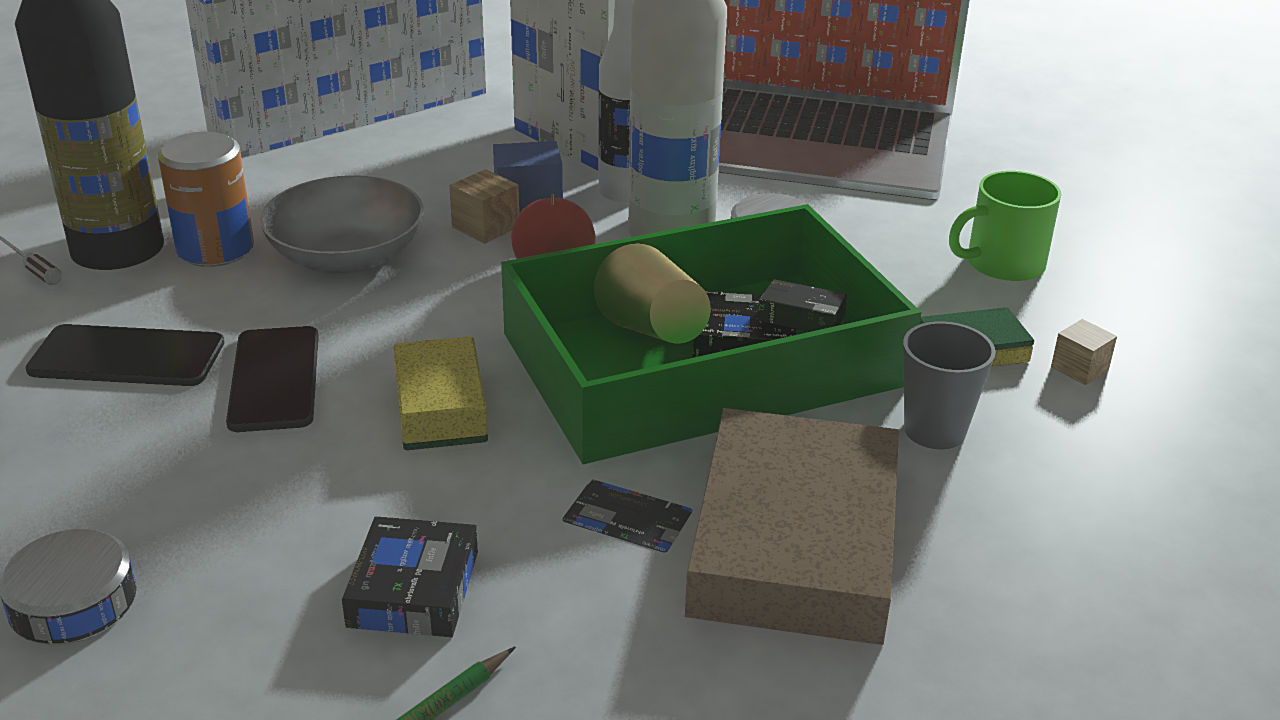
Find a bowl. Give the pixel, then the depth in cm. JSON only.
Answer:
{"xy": [342, 222], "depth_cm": 142.6}

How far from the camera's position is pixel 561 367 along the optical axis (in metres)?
1.129

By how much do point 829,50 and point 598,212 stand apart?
0.383m

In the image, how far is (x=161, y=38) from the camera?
1827 mm

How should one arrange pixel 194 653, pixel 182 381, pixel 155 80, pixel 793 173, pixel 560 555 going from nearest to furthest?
pixel 194 653
pixel 560 555
pixel 182 381
pixel 793 173
pixel 155 80

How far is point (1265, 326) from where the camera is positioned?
1.315 metres

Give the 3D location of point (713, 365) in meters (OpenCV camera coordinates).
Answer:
(0.058, 0.004, 1.127)

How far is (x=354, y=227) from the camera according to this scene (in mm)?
1424

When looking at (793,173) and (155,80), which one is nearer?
(793,173)

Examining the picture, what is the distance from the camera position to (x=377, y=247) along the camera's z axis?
4.316 feet

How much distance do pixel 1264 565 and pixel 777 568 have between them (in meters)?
0.372

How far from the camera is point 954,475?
1127 millimetres

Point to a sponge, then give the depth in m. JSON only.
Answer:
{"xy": [440, 393], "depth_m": 1.143}

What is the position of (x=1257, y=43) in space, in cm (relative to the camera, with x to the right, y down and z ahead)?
(81.3, -41.7, 188.2)

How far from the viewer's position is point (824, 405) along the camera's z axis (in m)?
1.199

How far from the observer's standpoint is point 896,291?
3.970 ft

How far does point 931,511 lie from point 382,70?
0.850m

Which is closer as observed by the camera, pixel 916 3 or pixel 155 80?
pixel 916 3

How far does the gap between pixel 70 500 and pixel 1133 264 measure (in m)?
0.991
